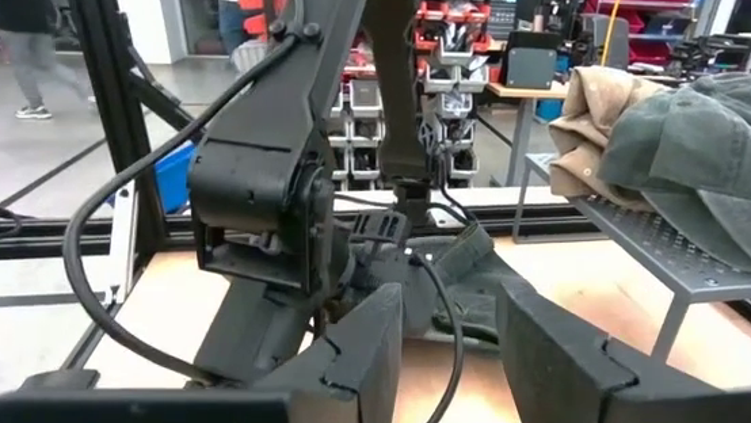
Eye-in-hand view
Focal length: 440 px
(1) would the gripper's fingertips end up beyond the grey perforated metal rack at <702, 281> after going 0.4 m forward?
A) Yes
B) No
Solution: A)
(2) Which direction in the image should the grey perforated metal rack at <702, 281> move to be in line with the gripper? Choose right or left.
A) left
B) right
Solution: A)
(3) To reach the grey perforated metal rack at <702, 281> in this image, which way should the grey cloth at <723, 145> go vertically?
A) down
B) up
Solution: A)
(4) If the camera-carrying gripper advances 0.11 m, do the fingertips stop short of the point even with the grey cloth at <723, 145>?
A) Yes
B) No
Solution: A)
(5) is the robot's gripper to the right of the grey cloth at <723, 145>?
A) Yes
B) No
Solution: B)
